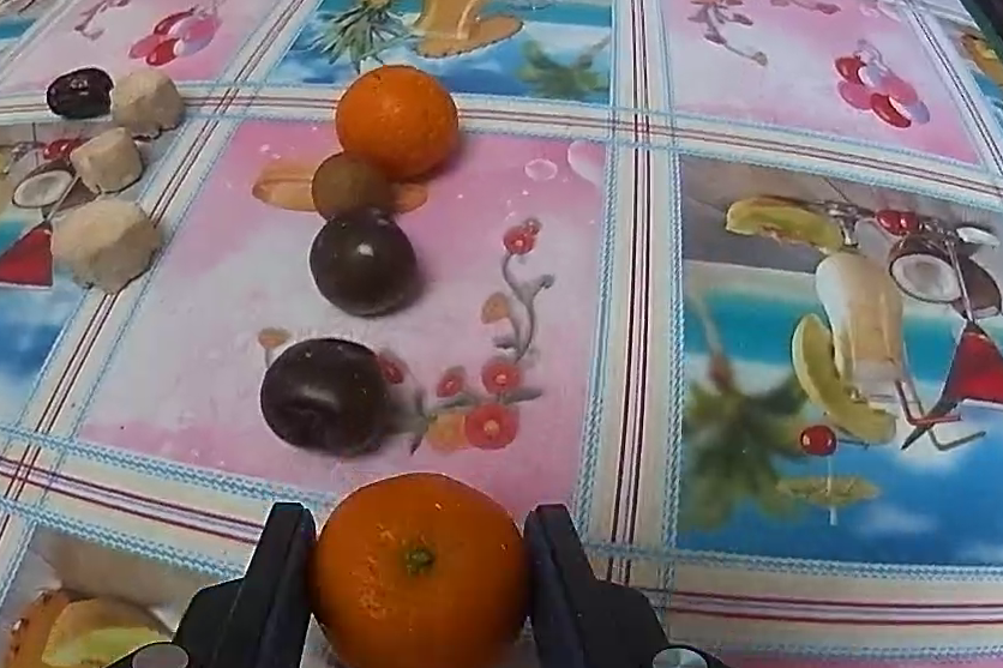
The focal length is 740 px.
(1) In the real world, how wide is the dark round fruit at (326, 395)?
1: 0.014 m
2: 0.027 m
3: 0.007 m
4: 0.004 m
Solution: 2: 0.027 m
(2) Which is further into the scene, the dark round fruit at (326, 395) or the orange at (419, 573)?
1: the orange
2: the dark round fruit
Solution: 2: the dark round fruit
